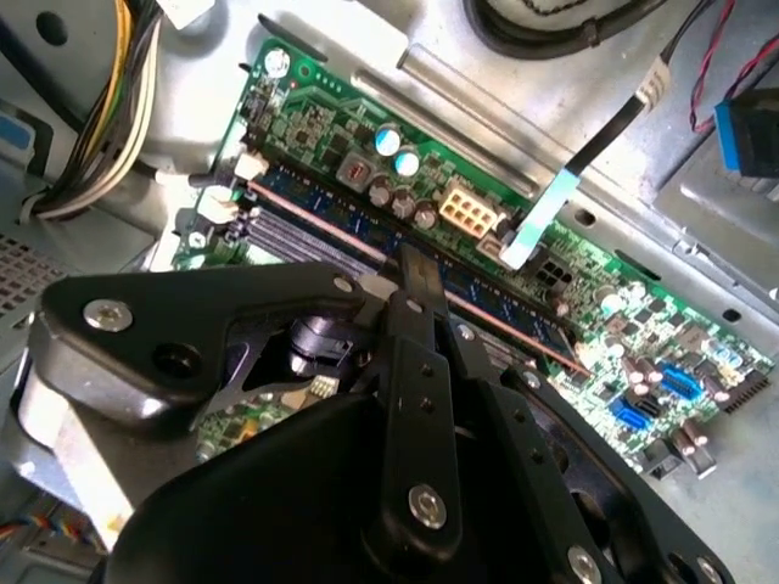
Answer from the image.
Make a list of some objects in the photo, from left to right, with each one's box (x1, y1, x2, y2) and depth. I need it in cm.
- thick black cable: [0, 18, 85, 133]; 16.7 cm
- green computer motherboard: [176, 39, 773, 470]; 20.8 cm
- thick black cable: [187, 172, 219, 189]; 16.9 cm
- blue RAM memory module: [260, 165, 576, 361]; 16.0 cm
- thick black cable: [463, 0, 667, 60]; 15.8 cm
- thick black cable: [565, 96, 645, 176]; 15.5 cm
- black and blue connector: [714, 89, 779, 179]; 13.0 cm

